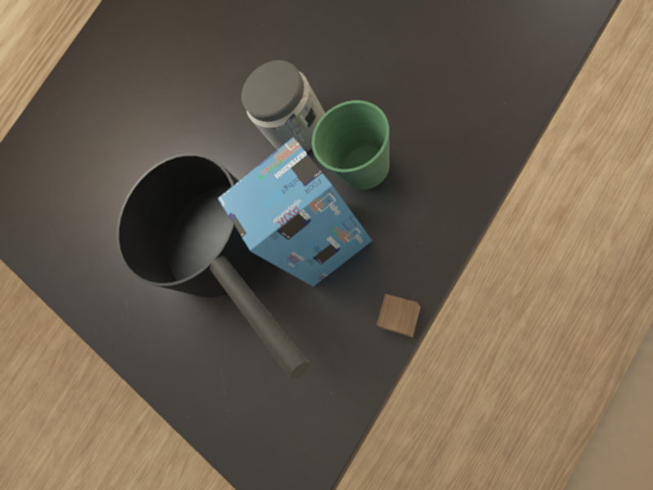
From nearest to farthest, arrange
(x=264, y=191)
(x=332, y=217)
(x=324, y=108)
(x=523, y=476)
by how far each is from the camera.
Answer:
1. (x=264, y=191)
2. (x=332, y=217)
3. (x=324, y=108)
4. (x=523, y=476)

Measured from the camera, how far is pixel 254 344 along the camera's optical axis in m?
0.53

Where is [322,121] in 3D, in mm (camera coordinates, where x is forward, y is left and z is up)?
(500, 4, 147)

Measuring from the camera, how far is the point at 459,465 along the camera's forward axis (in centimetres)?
98.2

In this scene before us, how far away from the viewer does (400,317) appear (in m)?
0.45

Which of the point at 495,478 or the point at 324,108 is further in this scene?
the point at 495,478

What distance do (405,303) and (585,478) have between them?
68.9 centimetres

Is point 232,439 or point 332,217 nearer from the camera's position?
point 332,217

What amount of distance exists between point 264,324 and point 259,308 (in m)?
0.02

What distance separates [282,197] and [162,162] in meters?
0.24

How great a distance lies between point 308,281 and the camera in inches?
19.93

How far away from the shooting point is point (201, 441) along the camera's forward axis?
0.52 meters

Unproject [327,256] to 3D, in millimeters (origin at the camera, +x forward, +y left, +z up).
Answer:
(481, -1, -13)

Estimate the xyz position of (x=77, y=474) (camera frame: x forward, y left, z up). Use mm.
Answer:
(1290, 764, -704)

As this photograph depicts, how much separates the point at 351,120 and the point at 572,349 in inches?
32.01

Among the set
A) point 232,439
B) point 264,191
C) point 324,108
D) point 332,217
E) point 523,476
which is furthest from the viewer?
point 523,476

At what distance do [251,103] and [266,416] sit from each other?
0.38 meters

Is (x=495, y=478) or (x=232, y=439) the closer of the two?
(x=232, y=439)

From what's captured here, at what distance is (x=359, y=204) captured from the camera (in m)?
0.54

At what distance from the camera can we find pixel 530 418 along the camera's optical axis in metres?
0.96

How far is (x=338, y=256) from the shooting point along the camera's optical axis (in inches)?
19.70

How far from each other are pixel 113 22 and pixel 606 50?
1230 millimetres

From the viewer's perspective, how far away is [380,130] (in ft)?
1.66
